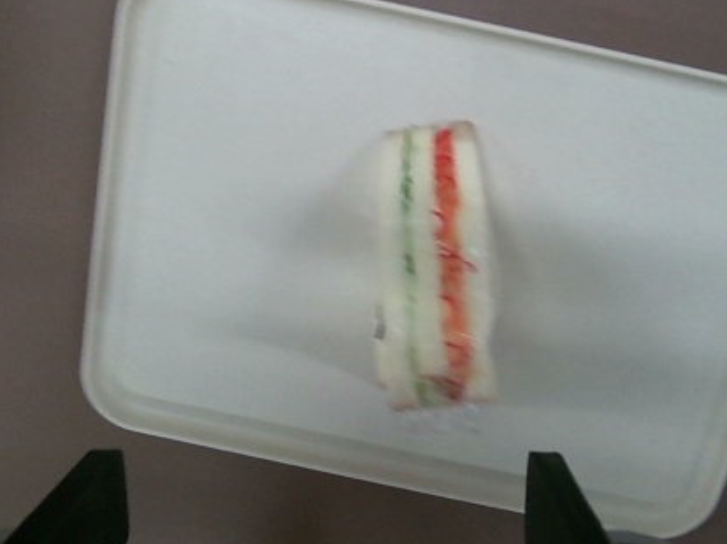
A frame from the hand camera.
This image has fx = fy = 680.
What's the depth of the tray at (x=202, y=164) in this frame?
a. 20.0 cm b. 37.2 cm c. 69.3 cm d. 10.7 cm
b.
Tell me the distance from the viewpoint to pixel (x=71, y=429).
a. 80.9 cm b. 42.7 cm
b.
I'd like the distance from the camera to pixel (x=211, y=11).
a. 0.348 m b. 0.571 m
a.
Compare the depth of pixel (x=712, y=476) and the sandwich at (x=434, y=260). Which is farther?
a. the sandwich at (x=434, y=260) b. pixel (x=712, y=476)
b.
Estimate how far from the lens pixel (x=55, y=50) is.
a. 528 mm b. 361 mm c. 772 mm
b.
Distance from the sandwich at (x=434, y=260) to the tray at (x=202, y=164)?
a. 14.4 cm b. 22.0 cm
a.
